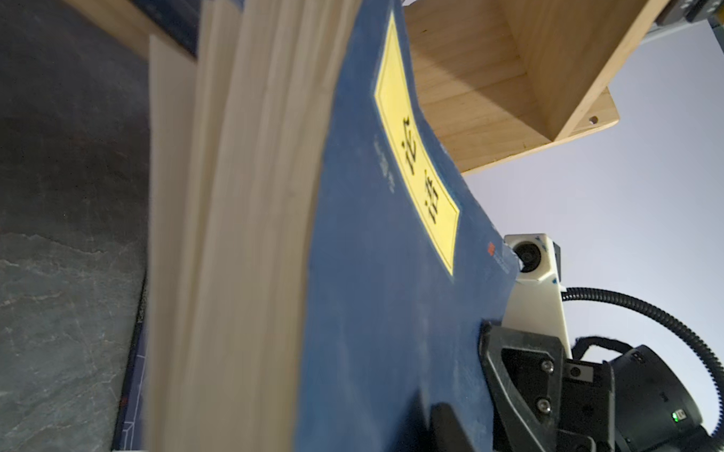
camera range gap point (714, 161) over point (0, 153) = 39.0cm
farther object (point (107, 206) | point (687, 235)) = point (687, 235)
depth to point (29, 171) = 28.6cm
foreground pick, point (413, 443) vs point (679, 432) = point (413, 443)
